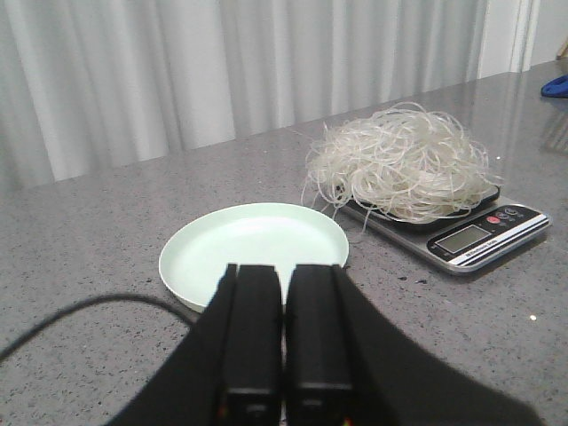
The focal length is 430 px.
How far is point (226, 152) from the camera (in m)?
0.752
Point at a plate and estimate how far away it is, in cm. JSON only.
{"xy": [282, 235], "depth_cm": 48.0}
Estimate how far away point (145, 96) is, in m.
0.706
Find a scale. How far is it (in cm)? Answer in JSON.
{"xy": [462, 244], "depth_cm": 40.9}
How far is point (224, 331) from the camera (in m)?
0.084
